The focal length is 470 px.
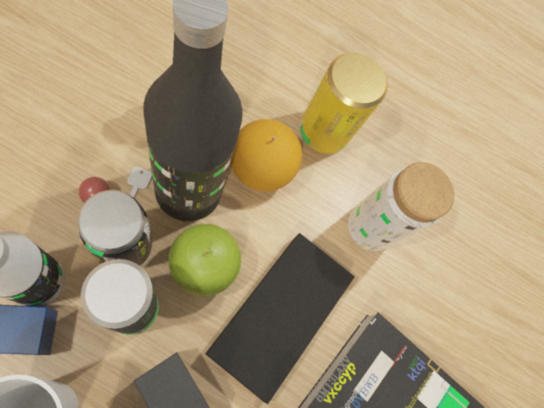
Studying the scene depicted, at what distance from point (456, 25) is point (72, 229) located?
0.596 m

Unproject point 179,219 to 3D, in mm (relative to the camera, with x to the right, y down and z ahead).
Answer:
(-102, 17, 516)

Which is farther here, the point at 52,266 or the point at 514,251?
the point at 514,251

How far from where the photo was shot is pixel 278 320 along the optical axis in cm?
48.2

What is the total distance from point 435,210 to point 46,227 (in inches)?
15.51

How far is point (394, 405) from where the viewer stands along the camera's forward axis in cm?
47.3

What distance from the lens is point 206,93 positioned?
1.013 ft

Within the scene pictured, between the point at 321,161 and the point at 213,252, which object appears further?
the point at 321,161

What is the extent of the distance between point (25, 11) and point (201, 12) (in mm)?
425

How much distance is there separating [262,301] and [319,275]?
0.226 ft

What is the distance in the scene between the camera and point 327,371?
49.9 cm

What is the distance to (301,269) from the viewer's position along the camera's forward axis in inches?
19.81

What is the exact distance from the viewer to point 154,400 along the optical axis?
1.389 feet

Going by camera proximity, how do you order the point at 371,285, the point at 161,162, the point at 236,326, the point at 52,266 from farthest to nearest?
the point at 371,285
the point at 236,326
the point at 52,266
the point at 161,162

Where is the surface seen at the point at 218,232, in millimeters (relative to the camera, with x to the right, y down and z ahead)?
(-53, 28, 462)

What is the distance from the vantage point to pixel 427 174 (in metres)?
0.439

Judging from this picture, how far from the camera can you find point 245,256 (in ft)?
1.711

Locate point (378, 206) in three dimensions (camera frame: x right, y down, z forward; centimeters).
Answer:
(10.7, 0.3, 46.7)

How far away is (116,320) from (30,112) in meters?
0.301

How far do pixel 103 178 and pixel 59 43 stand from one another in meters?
0.180

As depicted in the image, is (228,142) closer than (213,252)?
Yes

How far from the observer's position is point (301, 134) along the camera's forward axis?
57.7cm

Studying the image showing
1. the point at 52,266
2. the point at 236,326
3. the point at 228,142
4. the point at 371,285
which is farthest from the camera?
the point at 371,285
